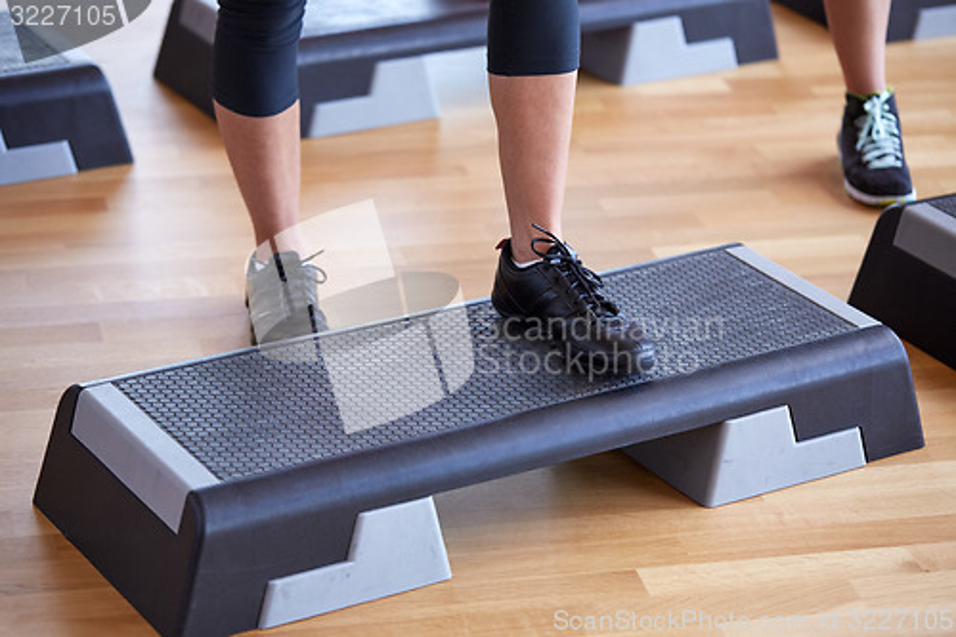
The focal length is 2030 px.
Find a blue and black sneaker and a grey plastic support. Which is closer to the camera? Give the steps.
Blue and black sneaker: at (874, 152), depth ≈ 301.3 cm
Grey plastic support: at (746, 458), depth ≈ 222.3 cm
Compare the depths: 222.3 < 301.3
Answer: grey plastic support
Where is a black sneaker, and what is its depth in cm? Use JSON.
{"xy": [568, 310], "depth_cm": 223.3}
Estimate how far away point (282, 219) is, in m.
2.424
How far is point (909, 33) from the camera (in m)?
3.872
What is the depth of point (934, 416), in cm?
240.9
